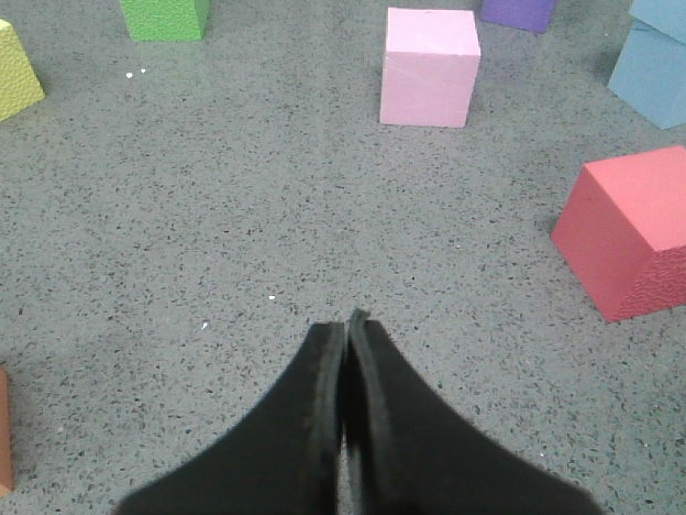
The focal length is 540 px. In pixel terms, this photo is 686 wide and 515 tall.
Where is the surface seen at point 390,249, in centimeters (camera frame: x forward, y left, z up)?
(32.1, -2.8, 0.5)

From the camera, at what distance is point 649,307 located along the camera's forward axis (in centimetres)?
28.8

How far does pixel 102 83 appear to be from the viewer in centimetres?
42.5

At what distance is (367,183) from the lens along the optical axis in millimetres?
356

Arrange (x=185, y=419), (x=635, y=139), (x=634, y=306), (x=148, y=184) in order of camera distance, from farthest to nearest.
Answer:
(x=635, y=139) > (x=148, y=184) > (x=634, y=306) > (x=185, y=419)

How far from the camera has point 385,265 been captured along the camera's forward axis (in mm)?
312

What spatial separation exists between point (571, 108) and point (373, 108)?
0.15 metres

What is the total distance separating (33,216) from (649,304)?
35.7 cm

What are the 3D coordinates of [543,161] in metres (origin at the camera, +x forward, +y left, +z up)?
(0.371, -0.139, 0.067)

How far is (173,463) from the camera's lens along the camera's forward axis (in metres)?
0.24

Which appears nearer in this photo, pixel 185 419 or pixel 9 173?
pixel 185 419

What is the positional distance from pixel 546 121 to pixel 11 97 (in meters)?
0.39

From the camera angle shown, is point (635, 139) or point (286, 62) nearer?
point (635, 139)

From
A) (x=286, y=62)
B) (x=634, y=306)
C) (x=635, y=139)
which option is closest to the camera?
(x=634, y=306)

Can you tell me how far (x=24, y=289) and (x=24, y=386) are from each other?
0.199 feet

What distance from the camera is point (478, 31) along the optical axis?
48.1cm

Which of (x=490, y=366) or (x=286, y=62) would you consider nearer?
(x=490, y=366)

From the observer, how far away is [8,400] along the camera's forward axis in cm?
26.0

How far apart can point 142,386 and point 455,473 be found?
0.23 meters

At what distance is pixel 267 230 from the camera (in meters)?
0.33

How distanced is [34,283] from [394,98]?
0.25 metres

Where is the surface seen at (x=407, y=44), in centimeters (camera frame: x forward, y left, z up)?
(35.4, -4.3, 14.2)

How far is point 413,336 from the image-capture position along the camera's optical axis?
11.16 inches
